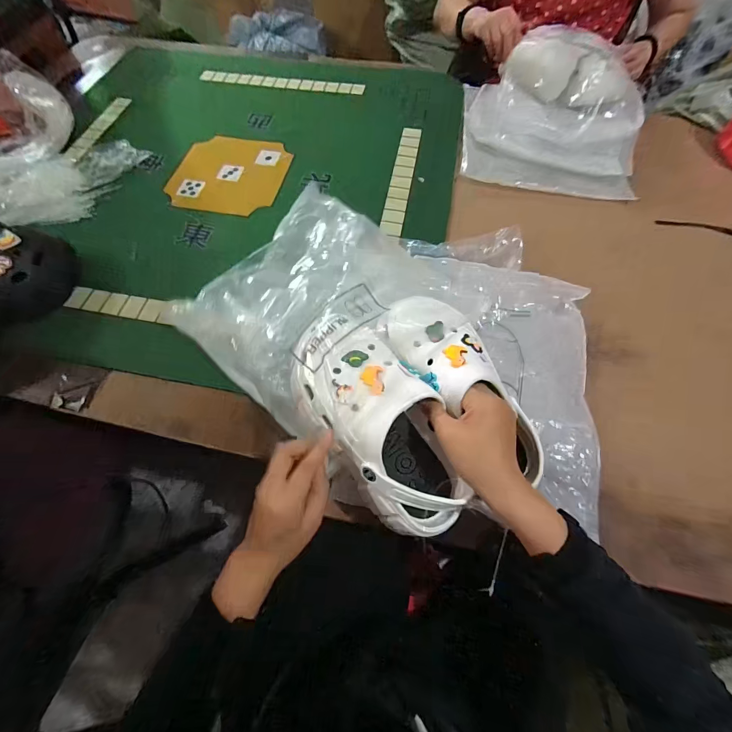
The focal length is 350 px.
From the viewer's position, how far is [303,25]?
1.581 metres

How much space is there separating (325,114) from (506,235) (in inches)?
19.50

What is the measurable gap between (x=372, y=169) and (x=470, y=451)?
1.948 feet

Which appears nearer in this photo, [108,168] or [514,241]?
[514,241]

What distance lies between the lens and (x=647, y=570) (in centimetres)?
39.5

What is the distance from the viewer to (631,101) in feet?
2.052

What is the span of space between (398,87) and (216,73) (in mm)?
416

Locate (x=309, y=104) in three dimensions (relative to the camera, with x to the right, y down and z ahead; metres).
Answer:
(-0.125, -0.574, 0.766)

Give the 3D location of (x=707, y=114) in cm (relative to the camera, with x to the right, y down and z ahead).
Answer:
(71.5, -52.8, 73.1)

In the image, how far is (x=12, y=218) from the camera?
574 millimetres

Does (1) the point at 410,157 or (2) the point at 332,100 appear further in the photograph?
(2) the point at 332,100

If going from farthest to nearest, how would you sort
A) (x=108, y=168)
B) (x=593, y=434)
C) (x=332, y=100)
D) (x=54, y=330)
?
(x=332, y=100) > (x=108, y=168) > (x=54, y=330) > (x=593, y=434)

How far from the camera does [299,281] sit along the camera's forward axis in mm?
483

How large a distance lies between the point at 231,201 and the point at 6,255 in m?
0.328

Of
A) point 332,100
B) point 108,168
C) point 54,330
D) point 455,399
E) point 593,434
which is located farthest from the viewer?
point 332,100

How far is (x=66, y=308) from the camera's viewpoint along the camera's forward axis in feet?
1.695

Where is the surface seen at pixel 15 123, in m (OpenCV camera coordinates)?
(-0.682, -0.472, 0.680)

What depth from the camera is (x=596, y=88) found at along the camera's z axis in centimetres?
62.8

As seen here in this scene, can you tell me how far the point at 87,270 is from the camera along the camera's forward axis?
1.772 ft

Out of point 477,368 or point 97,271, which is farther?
point 97,271

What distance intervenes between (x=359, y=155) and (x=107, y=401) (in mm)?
626

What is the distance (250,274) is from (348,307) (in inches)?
7.39

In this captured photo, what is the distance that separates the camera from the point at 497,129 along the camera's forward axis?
0.671 m
